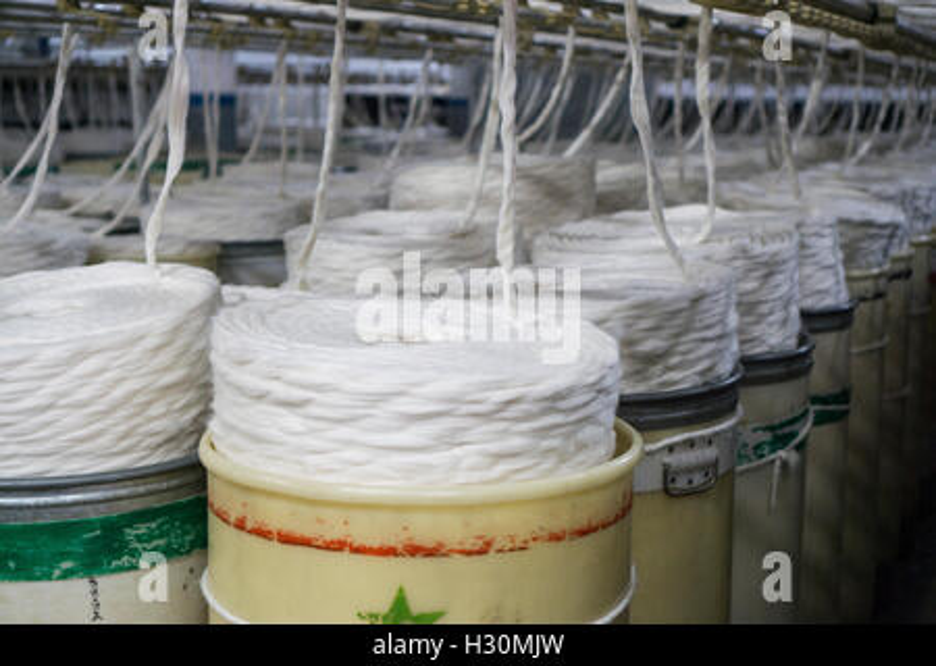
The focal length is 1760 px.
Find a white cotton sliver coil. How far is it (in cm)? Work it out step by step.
Location: (402, 400)
Endpoints: (215, 379), (610, 421)
Size in pixels = sqrt((610 - 215)^2 + (421 - 379)^2) = 397 px
Actual size ≈ 43.0 cm
Depth = focal length * actual size / size in pixels = 1760 * 43.0 / 397 = 190.6 cm
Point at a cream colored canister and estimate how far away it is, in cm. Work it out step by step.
Location: (421, 546)
Endpoints: (209, 554), (629, 546)
Size in pixels = sqrt((629 - 209)^2 + (554 - 546)^2) = 420 px
Actual size ≈ 45.0 cm
Depth = focal length * actual size / size in pixels = 1760 * 45.0 / 420 = 188.6 cm
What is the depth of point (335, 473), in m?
1.899
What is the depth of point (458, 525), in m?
1.862
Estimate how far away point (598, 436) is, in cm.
197.3
